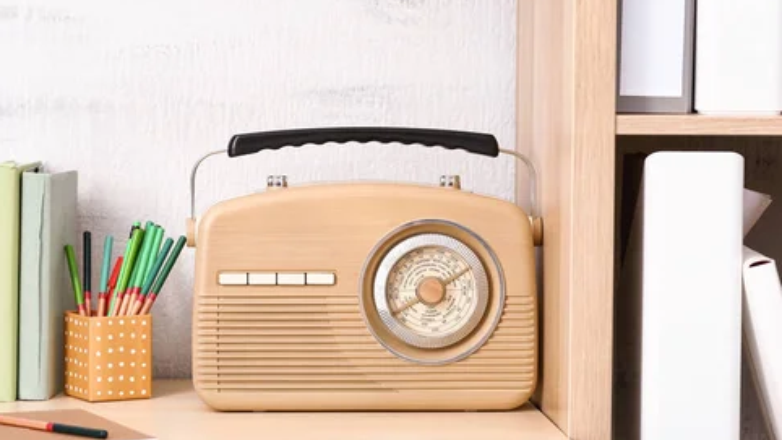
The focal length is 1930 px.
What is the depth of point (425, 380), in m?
1.645
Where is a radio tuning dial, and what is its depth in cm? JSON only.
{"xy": [430, 291], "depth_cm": 165.1}
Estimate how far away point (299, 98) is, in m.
1.836
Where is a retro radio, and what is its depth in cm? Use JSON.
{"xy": [364, 288], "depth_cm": 164.4}
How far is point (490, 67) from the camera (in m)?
1.842
